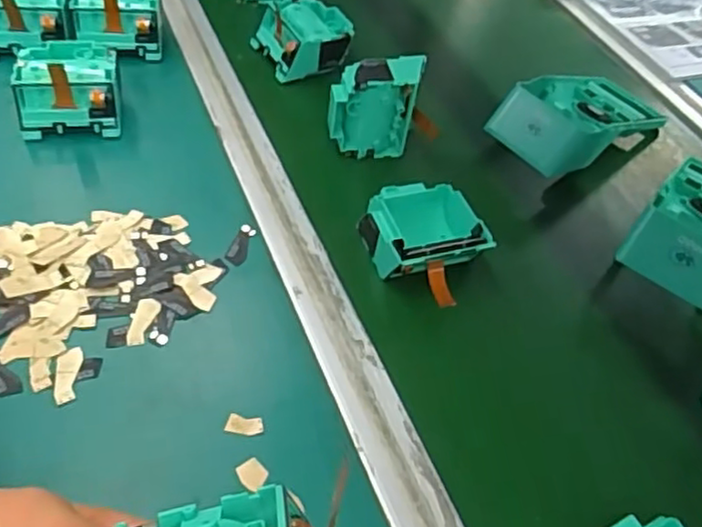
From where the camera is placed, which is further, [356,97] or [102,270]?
[356,97]

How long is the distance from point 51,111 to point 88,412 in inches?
9.89

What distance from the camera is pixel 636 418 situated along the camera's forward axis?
430mm

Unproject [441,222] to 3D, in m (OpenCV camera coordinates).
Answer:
(0.065, -0.029, 0.480)

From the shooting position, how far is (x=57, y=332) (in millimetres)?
409

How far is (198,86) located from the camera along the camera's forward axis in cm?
58.8

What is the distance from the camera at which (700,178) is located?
57.6 centimetres

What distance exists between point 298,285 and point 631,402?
0.231 metres

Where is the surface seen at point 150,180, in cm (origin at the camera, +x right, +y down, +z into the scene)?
(-15.6, -6.4, 52.6)

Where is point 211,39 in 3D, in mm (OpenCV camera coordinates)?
(-132, -212, 639)

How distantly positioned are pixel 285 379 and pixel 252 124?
24.2cm

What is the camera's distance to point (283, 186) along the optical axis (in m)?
0.516

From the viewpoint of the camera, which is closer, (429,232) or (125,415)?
(125,415)

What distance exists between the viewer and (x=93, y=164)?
1.730 feet

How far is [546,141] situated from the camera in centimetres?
55.2

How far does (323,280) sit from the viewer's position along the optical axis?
0.463 meters

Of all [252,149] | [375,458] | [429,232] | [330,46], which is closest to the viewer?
[375,458]

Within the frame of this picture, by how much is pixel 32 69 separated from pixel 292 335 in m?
0.291

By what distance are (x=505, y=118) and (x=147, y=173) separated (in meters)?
0.297

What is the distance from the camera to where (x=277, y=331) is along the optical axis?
432mm

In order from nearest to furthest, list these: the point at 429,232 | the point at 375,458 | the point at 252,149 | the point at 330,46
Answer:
the point at 375,458
the point at 429,232
the point at 252,149
the point at 330,46

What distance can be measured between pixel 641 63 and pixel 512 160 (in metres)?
0.253

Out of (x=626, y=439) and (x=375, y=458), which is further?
(x=626, y=439)
